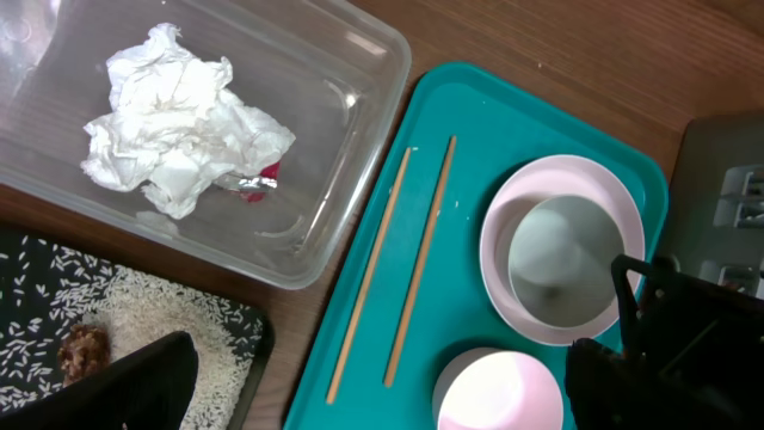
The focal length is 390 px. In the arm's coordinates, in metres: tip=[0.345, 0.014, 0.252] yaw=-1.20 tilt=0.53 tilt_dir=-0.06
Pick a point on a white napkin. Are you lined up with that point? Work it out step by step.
White napkin: pixel (182, 135)
Where the gripper would land: (316, 262)
Offset right in the image ≈ -0.096 m
Offset up in the image ≈ 0.093 m
Image right, in the arm's axes = (cos(yaw), sin(yaw)) = (cos(-1.20), sin(-1.20)) = (0.362, -0.932)
Image up, in the arm's axes = (-sin(yaw), cos(yaw)) = (0.932, 0.362)
Move = offset right × image right + offset up × image up = -0.096 × (0.362, -0.932) + 0.093 × (0.932, 0.362) = (0.052, 0.123) m
Goal = tip + move = (0.345, 0.014) + (0.052, 0.123) = (0.397, 0.137) m
Distance to move = √(0.052² + 0.123²) = 0.134 m
Lined up (within 0.02 m)? 0.134 ≥ 0.02, so no
